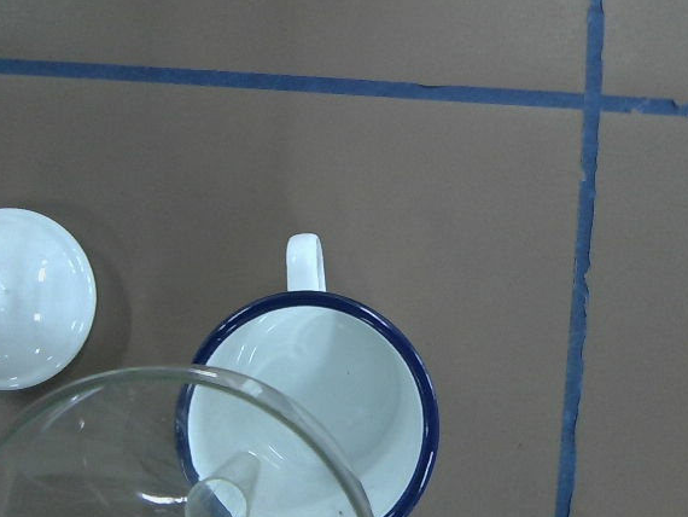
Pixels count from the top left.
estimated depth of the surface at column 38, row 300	32.4cm
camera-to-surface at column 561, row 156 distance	33.5cm
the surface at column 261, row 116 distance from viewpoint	34.3cm
